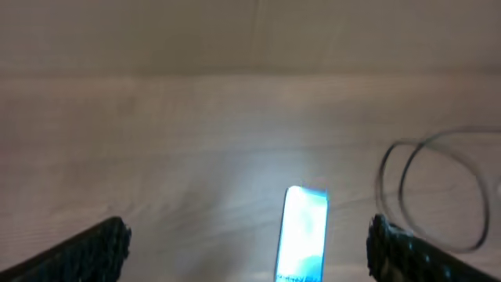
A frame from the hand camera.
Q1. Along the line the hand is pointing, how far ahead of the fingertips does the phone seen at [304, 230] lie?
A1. Around 249 mm to go.

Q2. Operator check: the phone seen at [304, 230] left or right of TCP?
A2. Right, that's it.

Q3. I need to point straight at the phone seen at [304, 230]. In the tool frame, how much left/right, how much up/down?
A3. Go 91 mm to the right and 252 mm down.

